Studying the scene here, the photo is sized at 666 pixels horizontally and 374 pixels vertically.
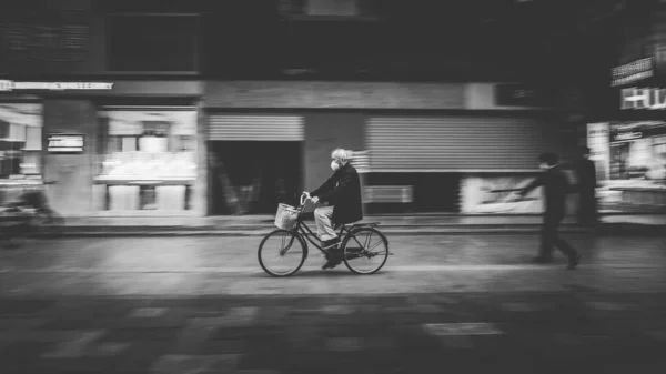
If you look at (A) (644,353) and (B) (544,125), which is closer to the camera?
(A) (644,353)

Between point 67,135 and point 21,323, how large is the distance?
955 centimetres

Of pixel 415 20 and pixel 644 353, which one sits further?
pixel 415 20

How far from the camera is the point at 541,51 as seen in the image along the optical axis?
1371 centimetres

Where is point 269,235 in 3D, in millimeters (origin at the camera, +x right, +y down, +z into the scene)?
(-918, 703, 7414)

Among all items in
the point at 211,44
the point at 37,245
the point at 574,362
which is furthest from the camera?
the point at 211,44

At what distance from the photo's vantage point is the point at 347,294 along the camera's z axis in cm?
654

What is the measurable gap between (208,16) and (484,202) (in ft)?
29.5

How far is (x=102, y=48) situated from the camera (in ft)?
44.3

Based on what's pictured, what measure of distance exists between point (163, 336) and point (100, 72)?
10706 mm

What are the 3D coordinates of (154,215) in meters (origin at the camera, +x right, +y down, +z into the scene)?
(-4.86, 0.79, 14.05)

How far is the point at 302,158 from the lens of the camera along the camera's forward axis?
1402 cm

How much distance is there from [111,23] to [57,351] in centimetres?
1146

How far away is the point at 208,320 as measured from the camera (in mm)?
5367

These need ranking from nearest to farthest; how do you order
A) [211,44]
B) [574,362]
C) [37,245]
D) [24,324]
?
1. [574,362]
2. [24,324]
3. [37,245]
4. [211,44]

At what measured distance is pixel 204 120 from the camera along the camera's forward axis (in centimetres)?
1380

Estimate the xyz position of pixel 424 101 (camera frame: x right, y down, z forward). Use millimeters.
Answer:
(2461, -2297, 13852)

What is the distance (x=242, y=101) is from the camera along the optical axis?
44.9ft

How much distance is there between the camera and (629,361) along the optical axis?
412 cm

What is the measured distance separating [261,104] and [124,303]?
841 cm

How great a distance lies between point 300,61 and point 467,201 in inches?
234

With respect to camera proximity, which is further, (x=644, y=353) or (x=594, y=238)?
(x=594, y=238)

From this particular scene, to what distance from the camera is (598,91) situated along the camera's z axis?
13.8 meters
